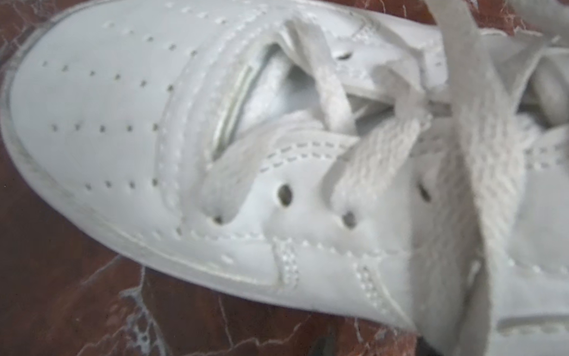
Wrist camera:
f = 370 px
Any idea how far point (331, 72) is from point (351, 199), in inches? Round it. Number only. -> 1
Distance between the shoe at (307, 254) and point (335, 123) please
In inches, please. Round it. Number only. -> 1
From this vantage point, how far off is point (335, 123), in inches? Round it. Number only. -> 3
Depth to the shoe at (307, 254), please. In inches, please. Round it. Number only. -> 3
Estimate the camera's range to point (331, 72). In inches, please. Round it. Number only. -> 3
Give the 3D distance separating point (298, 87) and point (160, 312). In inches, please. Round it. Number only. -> 4
